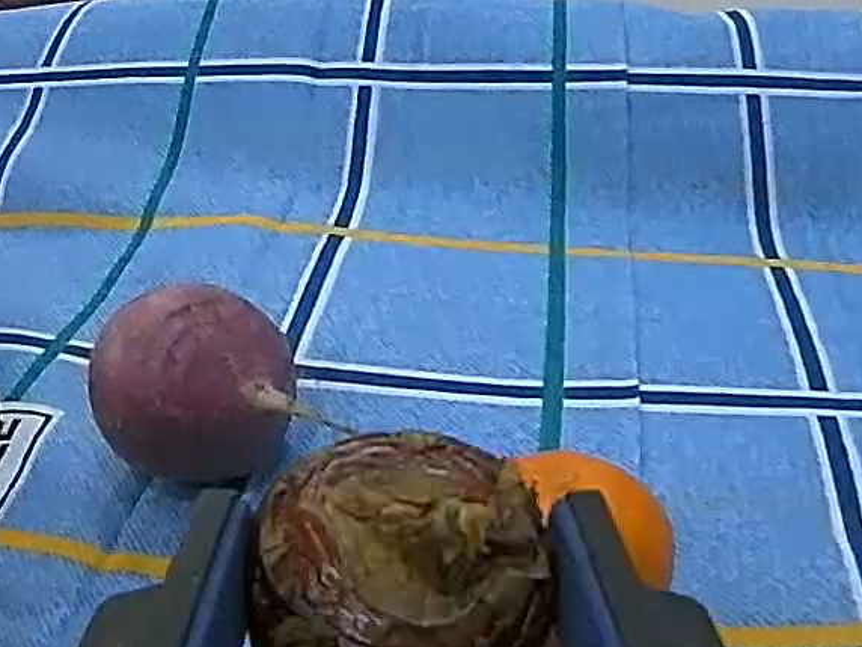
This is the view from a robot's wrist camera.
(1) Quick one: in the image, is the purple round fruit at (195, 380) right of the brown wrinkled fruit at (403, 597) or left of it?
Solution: left
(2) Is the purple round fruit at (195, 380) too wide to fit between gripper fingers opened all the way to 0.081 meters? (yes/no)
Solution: no
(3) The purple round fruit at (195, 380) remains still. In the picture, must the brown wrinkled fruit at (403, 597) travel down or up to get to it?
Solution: up
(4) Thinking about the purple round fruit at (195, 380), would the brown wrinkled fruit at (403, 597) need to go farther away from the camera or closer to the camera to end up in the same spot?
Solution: farther
